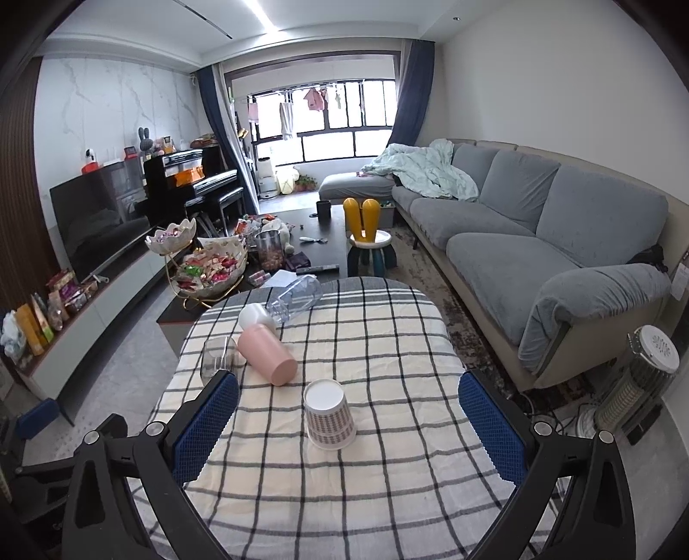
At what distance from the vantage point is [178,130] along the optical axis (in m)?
2.261

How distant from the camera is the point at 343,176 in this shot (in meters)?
2.781

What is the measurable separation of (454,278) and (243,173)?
119.15 inches

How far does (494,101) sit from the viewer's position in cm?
167.2

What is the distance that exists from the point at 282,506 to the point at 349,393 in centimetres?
21.6

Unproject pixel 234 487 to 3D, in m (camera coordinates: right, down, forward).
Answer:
(-0.158, 0.266, 0.273)

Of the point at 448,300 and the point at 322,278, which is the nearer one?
the point at 322,278

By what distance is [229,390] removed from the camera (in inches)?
3.79

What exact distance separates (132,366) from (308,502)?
4.761 feet

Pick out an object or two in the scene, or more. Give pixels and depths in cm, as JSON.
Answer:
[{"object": "checked paper cup", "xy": [330, 416], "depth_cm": 29.8}, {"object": "plaid tablecloth", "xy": [388, 474], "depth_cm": 29.2}, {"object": "grey sofa", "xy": [560, 259], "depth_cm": 93.4}]

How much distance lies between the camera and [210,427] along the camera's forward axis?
0.255ft

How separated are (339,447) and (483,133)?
2894 mm

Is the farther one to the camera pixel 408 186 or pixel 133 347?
pixel 408 186

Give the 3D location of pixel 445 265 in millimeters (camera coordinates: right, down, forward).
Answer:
(522, -163, 1347)

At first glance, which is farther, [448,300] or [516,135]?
[516,135]

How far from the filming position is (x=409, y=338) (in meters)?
0.513

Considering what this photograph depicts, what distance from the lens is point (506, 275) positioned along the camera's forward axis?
833 mm

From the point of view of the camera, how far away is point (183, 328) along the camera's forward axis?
77.0cm
